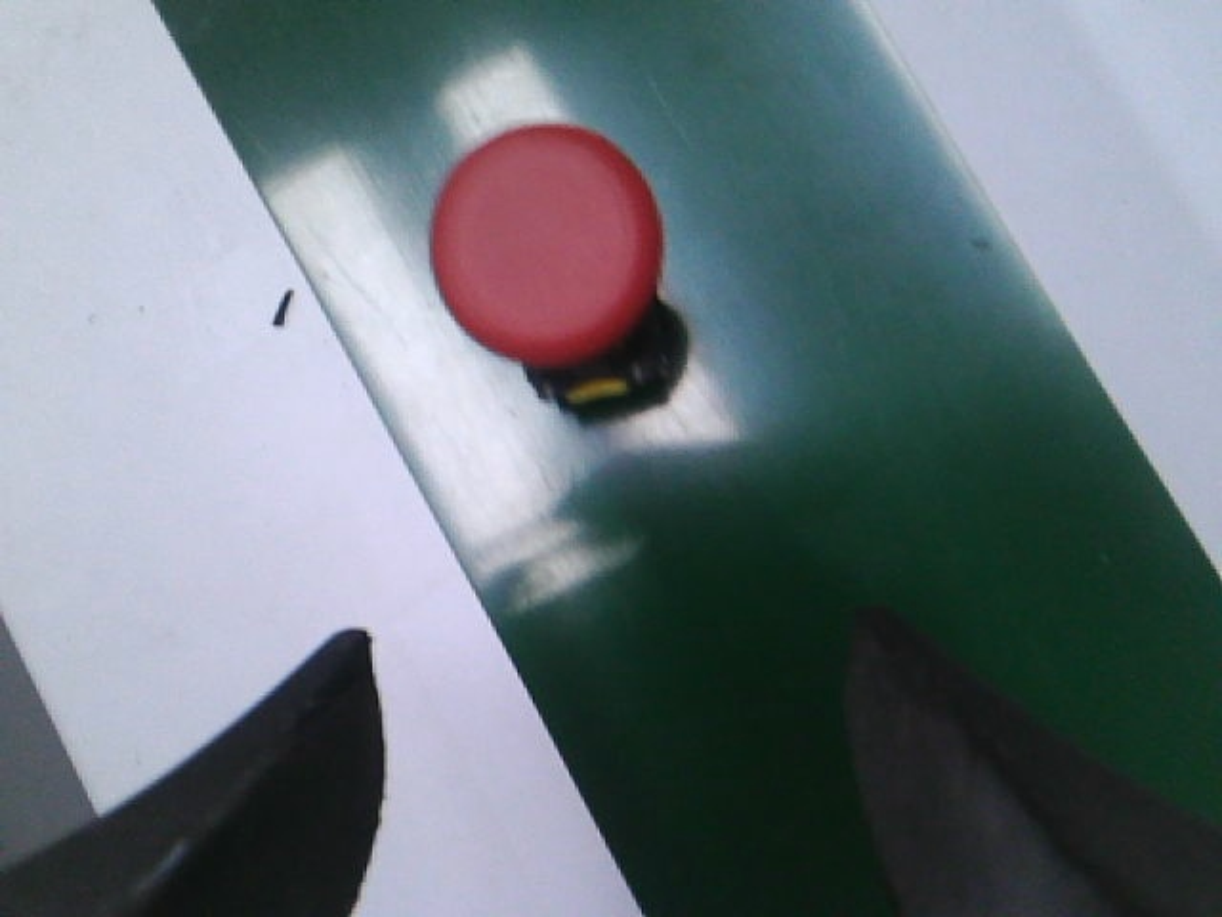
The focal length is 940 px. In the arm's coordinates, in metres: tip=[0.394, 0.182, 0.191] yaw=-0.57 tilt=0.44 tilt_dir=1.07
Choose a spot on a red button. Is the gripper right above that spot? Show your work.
Red button: at (545, 218)
Spot straight below the gripper: (640, 610)
Gap right in the image ≈ -0.012 m
Gap up in the image ≈ 0.067 m
Image right, in the arm's axes = (cos(yaw), sin(yaw)) = (cos(-0.57), sin(-0.57)) = (0.842, -0.540)
Image up, in the arm's axes = (-sin(yaw), cos(yaw)) = (0.540, 0.842)
Move = gap right · image right + gap up · image up = -0.012 · (0.842, -0.540) + 0.067 · (0.540, 0.842) = (0.026, 0.063) m
Target = tip + move = (0.394, 0.182) + (0.026, 0.063) = (0.420, 0.245) m
Length of the move = √(0.026² + 0.063²) = 0.068 m
Lined up (within 0.02 m)? 0.068 ≥ 0.02, so no
